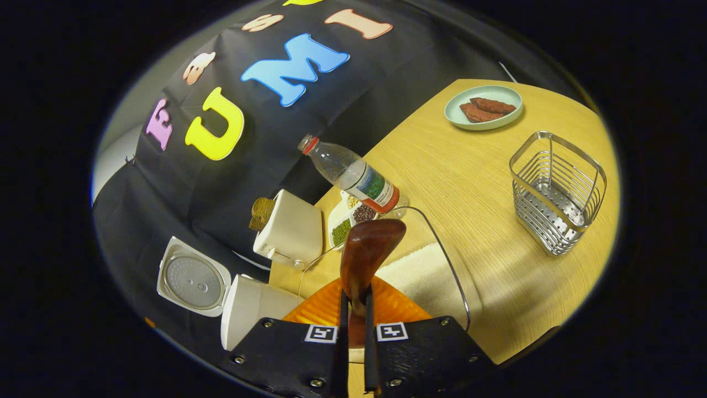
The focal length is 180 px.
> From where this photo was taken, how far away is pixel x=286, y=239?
The depth is 404 mm.
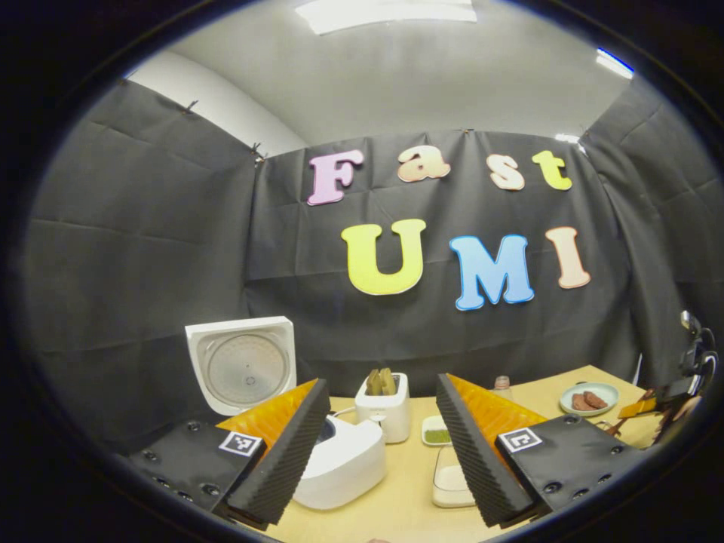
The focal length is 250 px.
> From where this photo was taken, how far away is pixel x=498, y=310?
The depth is 790 mm.
